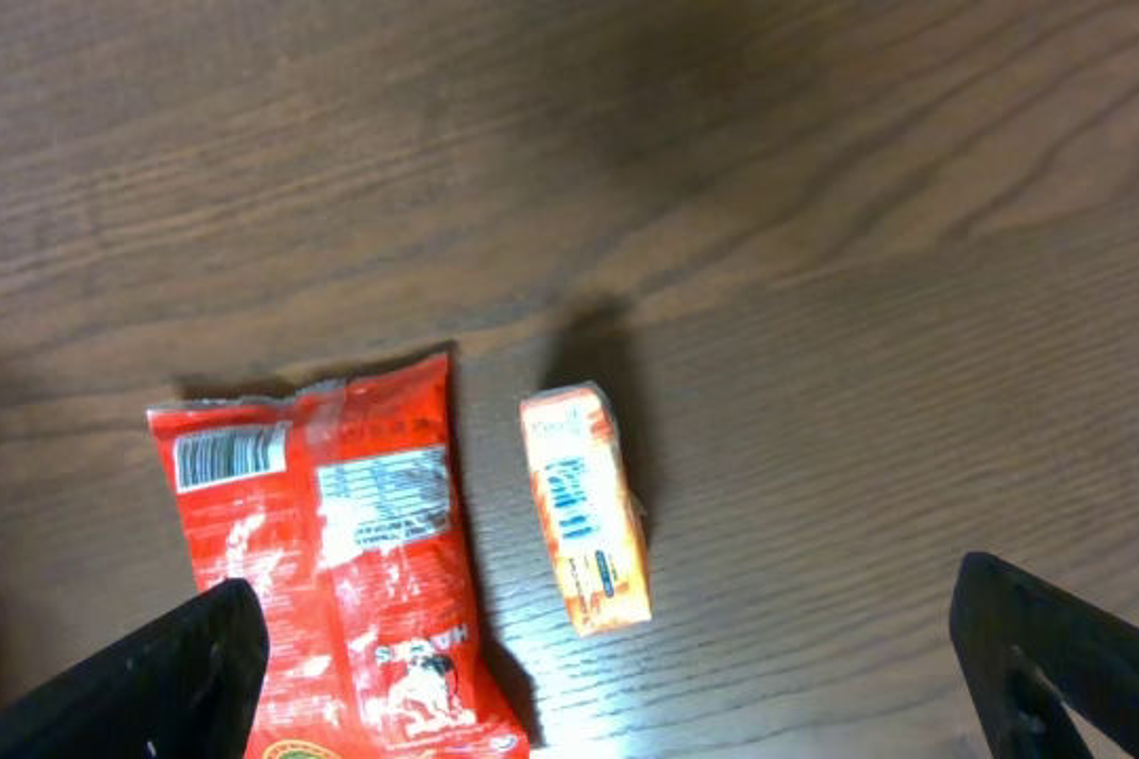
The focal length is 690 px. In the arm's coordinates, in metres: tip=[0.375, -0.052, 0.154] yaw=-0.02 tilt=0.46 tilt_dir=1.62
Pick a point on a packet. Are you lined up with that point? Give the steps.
Packet: pixel (581, 492)
Going straight down, the gripper lands at: (605, 503)
Offset right in the picture ≈ -0.007 m
Offset up in the picture ≈ 0.003 m
Picture right, in the arm's axes = (cos(yaw), sin(yaw)) = (cos(-0.02), sin(-0.02)) = (1.000, -0.020)
Picture up, in the arm's axes = (-sin(yaw), cos(yaw)) = (0.020, 1.000)
Move = offset right × picture right + offset up × picture up = -0.007 × (1.000, -0.020) + 0.003 × (0.020, 1.000) = (-0.007, 0.003) m
New position = tip + move = (0.375, -0.052) + (-0.007, 0.003) = (0.368, -0.049) m
Length of the move = √((-0.007)² + 0.003²) = 0.008 m
Lined up (within 0.02 m)? 0.008 < 0.02, so yes
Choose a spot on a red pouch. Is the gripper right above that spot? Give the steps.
Red pouch: pixel (309, 475)
Going straight down, the gripper lands at: (605, 503)
Offset right in the picture ≈ -0.101 m
Offset up in the picture ≈ 0.005 m
Picture right, in the arm's axes = (cos(yaw), sin(yaw)) = (cos(-0.02), sin(-0.02)) = (1.000, -0.020)
Picture up, in the arm's axes = (-sin(yaw), cos(yaw)) = (0.020, 1.000)
Move = offset right × picture right + offset up × picture up = -0.101 × (1.000, -0.020) + 0.005 × (0.020, 1.000) = (-0.101, 0.007) m
New position = tip + move = (0.375, -0.052) + (-0.101, 0.007) = (0.274, -0.045) m
Length of the move = √((-0.101)² + 0.007²) = 0.101 m
Lined up (within 0.02 m)? 0.101 ≥ 0.02, so no
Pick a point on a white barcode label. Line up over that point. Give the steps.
White barcode label: pixel (228, 454)
Going straight down, the gripper lands at: (605, 503)
Offset right in the picture ≈ -0.130 m
Offset up in the picture ≈ 0.011 m
Picture right, in the arm's axes = (cos(yaw), sin(yaw)) = (cos(-0.02), sin(-0.02)) = (1.000, -0.020)
Picture up, in the arm's axes = (-sin(yaw), cos(yaw)) = (0.020, 1.000)
Move = offset right × picture right + offset up × picture up = -0.130 × (1.000, -0.020) + 0.011 × (0.020, 1.000) = (-0.130, 0.014) m
New position = tip + move = (0.375, -0.052) + (-0.130, 0.014) = (0.245, -0.038) m
Length of the move = √((-0.130)² + 0.014²) = 0.131 m
Lined up before the move (within 0.02 m)? 0.131 ≥ 0.02, so no
